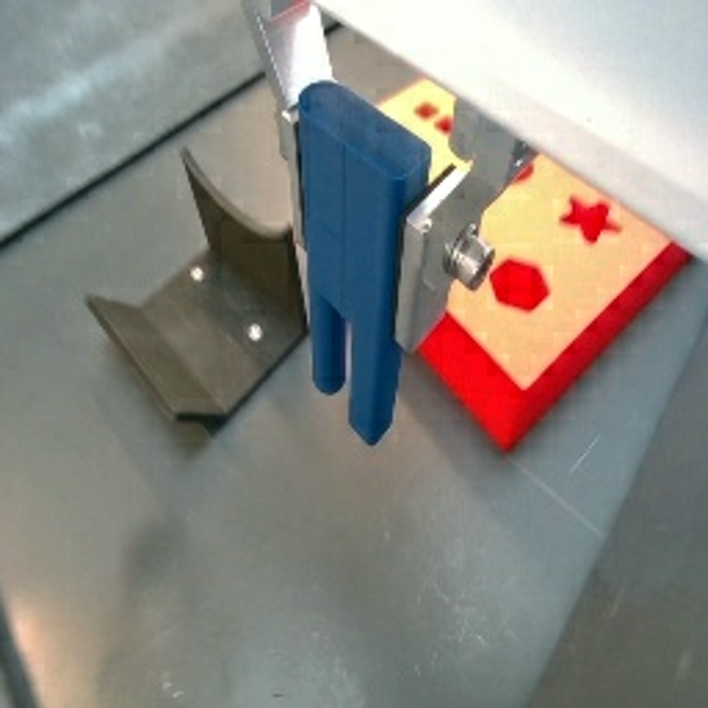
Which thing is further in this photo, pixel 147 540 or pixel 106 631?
pixel 147 540

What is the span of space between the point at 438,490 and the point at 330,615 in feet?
0.263

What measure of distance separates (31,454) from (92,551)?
0.271 feet

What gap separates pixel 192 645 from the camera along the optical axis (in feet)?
0.732

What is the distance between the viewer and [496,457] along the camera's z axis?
10.21 inches

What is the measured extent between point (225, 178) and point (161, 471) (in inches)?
9.70

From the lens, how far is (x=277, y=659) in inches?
8.52

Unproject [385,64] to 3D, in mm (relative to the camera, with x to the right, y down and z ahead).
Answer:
(49, -265, 524)

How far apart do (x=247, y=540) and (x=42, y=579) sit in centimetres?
12.0

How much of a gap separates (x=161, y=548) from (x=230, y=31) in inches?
18.46

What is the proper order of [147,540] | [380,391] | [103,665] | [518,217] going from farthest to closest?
[518,217], [147,540], [103,665], [380,391]

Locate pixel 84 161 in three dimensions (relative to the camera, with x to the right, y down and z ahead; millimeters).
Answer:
(-270, -149, 441)

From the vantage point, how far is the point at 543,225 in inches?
11.10

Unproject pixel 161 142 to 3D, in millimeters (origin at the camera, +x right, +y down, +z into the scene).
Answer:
(-206, -178, 480)

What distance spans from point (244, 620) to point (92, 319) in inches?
9.24

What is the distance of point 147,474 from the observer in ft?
0.903

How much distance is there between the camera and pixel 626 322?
29.1cm

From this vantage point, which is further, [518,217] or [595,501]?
[518,217]

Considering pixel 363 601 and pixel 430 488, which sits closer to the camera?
pixel 363 601

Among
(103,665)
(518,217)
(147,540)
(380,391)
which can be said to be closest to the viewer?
(380,391)

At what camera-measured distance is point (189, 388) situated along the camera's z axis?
282mm

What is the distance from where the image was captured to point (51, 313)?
0.358 metres

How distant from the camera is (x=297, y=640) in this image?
0.220 m
